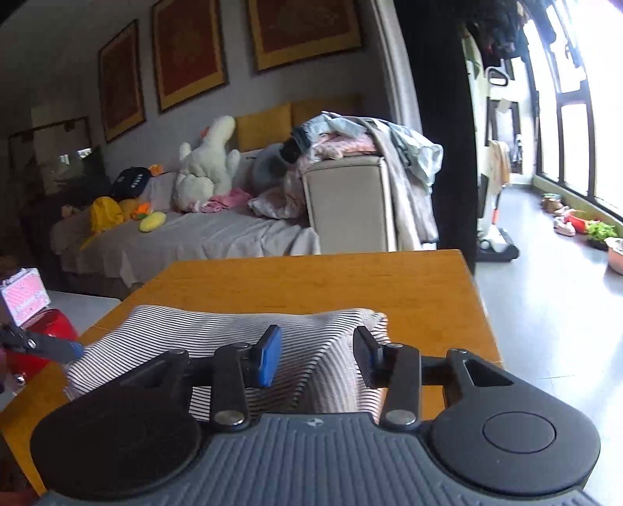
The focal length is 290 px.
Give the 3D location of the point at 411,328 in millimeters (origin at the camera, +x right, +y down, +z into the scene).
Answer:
(94, 63, 267)

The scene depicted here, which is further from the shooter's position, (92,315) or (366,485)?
(92,315)

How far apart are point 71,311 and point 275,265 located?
28.58 inches

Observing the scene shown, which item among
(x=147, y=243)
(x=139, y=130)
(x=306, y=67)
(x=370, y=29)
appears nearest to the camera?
(x=370, y=29)

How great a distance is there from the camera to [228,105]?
5.290ft

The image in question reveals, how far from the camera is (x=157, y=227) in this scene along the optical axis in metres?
1.243

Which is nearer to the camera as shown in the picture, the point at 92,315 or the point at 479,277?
the point at 92,315

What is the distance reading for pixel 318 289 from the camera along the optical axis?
0.363 metres

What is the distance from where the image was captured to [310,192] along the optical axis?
852mm

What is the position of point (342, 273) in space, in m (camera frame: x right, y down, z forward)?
(0.037, 0.012, 0.389)

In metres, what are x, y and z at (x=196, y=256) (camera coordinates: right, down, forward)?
(-0.464, -0.029, 1.079)

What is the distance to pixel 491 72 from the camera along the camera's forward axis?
3.793 ft

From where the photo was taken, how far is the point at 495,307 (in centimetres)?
102.4

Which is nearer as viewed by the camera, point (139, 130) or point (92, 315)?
point (92, 315)

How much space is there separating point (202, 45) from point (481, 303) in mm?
2141

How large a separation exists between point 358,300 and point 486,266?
1.290 m

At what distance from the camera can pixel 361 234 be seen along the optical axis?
860 mm

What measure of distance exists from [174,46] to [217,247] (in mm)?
1729

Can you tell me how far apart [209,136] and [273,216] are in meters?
0.872

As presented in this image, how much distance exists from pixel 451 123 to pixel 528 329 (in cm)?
89.9

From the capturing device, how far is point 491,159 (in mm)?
1293

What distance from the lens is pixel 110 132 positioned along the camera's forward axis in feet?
6.468

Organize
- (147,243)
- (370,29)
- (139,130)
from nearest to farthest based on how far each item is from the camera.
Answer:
(370,29)
(147,243)
(139,130)
